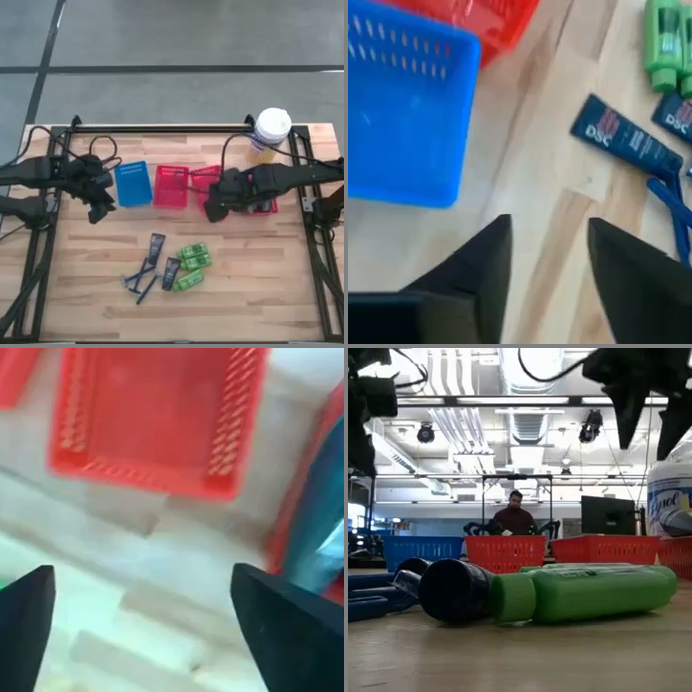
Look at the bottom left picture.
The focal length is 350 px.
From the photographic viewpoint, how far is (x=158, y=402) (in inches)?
10.02

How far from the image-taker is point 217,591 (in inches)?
10.62

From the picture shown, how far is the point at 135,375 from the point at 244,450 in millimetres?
102

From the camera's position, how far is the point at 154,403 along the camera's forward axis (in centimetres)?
25.4

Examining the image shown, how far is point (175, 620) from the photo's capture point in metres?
0.270

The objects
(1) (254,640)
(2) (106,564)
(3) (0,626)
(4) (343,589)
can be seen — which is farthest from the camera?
(2) (106,564)

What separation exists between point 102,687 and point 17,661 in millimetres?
228

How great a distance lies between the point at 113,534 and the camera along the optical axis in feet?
0.859

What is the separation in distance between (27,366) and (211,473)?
15.1 centimetres

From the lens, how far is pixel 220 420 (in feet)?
0.846

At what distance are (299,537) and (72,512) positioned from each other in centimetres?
15.5

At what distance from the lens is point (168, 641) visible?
0.891 feet

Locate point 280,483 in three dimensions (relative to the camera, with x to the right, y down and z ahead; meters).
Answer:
(0.076, -0.026, 0.265)

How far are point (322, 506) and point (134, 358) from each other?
0.163 metres

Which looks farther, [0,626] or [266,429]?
[266,429]

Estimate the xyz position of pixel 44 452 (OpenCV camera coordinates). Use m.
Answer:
(-0.096, -0.051, 0.254)

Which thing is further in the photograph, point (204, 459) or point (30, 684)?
point (204, 459)

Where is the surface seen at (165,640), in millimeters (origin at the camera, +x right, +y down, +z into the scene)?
(-6, 93, 271)

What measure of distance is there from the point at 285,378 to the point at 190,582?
0.159m

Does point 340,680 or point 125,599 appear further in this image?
point 125,599

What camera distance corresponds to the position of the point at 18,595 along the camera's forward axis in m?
0.077

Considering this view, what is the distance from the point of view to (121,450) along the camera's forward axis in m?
0.256

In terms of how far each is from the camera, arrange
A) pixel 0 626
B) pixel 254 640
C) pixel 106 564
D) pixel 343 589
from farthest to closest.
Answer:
pixel 106 564 > pixel 343 589 > pixel 254 640 > pixel 0 626
